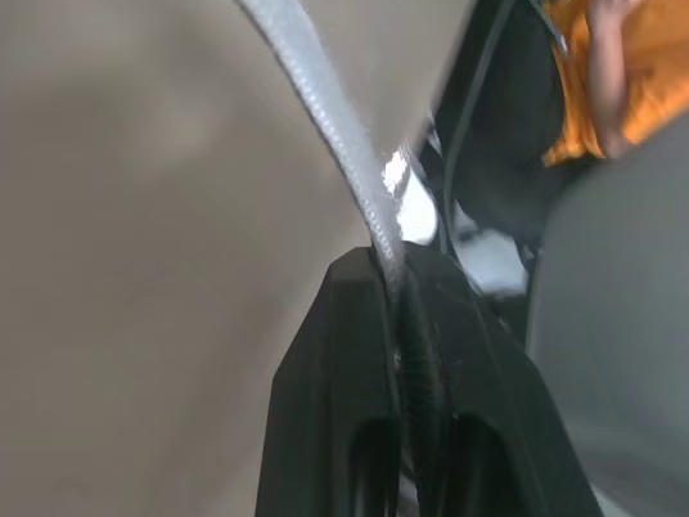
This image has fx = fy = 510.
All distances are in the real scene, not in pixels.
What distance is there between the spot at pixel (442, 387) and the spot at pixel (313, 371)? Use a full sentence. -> The segment joining the spot at pixel (442, 387) and the spot at pixel (313, 371) has a length of 0.016 metres.
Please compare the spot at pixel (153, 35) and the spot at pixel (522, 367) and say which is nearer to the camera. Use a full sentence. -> Of the two, the spot at pixel (153, 35) and the spot at pixel (522, 367), the one nearest the camera is the spot at pixel (522, 367).
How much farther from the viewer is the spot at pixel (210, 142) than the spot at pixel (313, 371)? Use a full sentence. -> The spot at pixel (210, 142) is more remote from the camera than the spot at pixel (313, 371) by 0.067 metres.
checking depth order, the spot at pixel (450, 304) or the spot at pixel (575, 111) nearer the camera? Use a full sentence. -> For the spot at pixel (450, 304) versus the spot at pixel (575, 111), closer to the camera is the spot at pixel (450, 304).
